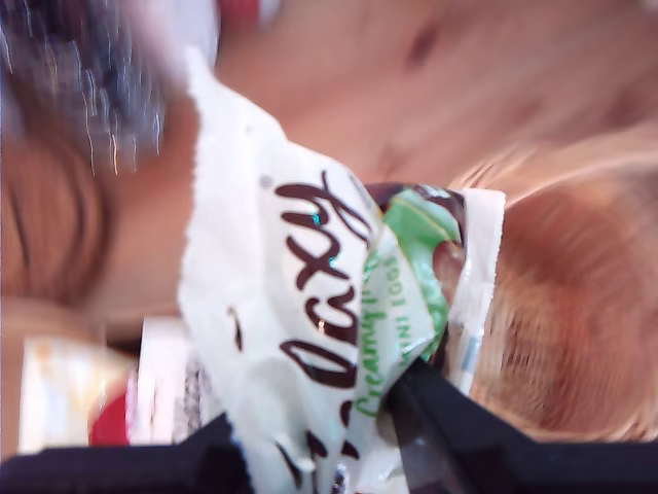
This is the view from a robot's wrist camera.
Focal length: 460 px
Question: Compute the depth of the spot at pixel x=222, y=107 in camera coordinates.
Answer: Roughly 3.3 inches.

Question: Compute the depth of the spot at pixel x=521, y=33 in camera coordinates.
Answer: Roughly 22.7 inches.

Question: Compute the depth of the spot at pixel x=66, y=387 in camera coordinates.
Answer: Roughly 12.5 inches.

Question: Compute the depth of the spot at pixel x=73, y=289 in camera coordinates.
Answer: Roughly 16.1 inches.

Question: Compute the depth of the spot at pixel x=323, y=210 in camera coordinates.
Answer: Roughly 3.2 inches.

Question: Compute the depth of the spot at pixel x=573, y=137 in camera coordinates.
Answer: Roughly 20.5 inches.

